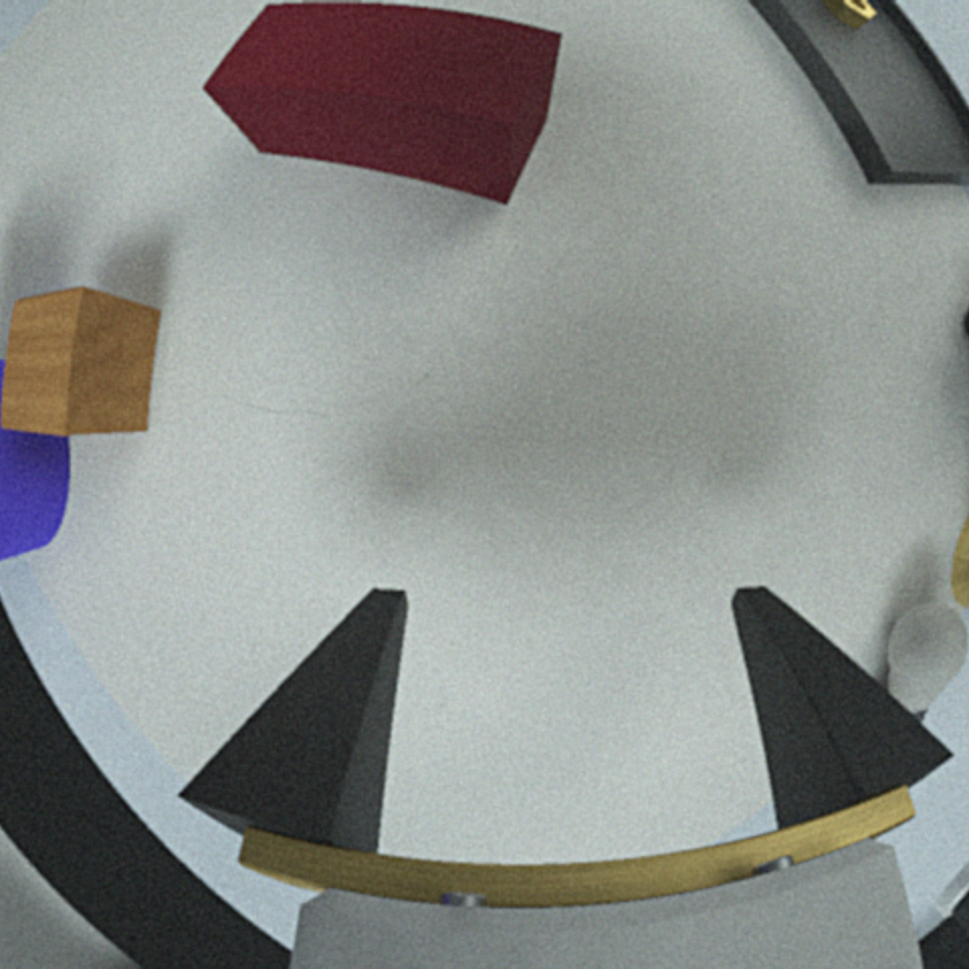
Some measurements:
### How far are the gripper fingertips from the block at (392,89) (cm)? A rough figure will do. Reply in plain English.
The gap from the gripper tips to the block at (392,89) is around 10 centimeters.

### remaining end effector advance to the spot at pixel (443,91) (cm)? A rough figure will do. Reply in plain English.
The forward offset of the spot at pixel (443,91) from the gripper's fingertips along the gripper's axis is 3 centimeters.

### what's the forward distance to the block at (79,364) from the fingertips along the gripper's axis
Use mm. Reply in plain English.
The remaining forward travel before the fingers are even with the block at (79,364) is 12 millimeters.

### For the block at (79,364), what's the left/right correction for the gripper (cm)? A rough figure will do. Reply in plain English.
The arm's lateral step to align the jaws with the block at (79,364) is 11 centimeters left.

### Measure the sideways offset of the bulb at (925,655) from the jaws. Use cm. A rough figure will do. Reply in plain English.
To line the gripper up with the bulb at (925,655), it needs to move 11 centimeters right.

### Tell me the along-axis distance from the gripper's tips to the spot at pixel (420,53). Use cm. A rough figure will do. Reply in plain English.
Looking down the gripper's axis, the fingertips are behind the spot at pixel (420,53) by 4 centimeters.

